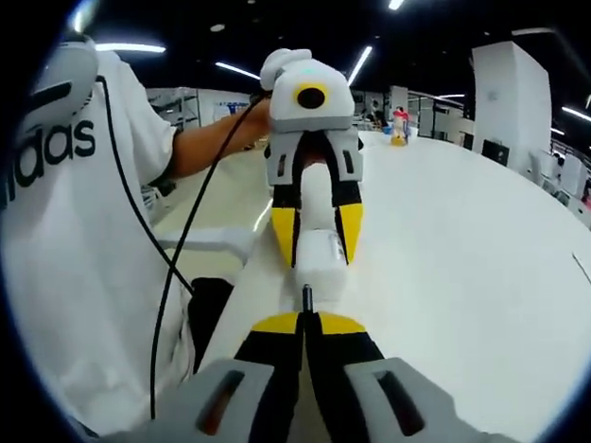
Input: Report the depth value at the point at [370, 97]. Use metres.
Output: around 5.452 m
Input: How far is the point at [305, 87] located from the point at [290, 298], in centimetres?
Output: around 16.9 cm
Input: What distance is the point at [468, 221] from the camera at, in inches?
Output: around 8.5 in
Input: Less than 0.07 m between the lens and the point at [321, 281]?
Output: no
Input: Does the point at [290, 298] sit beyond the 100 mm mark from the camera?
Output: yes
